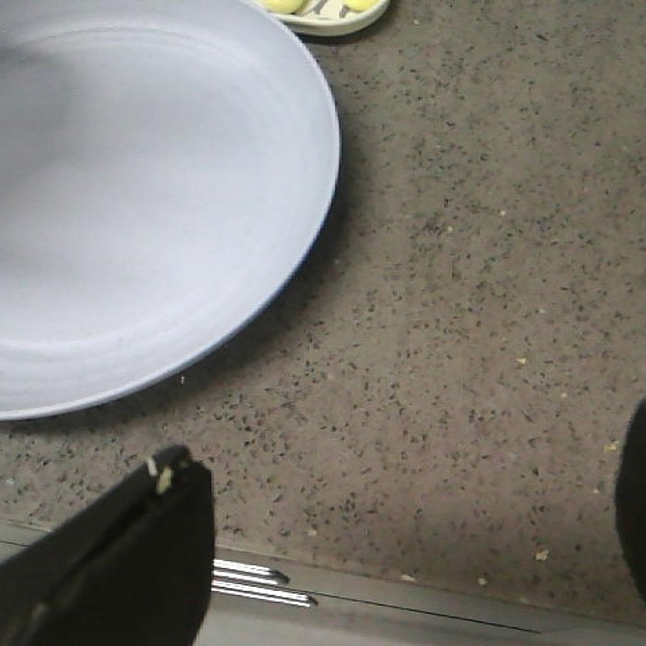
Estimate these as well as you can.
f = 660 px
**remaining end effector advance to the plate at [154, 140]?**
8.6in more.

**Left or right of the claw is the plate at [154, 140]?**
Looks like left.

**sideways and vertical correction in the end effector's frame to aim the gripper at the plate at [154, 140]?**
It's 4.6in left and 1.4in up in the gripper's frame.

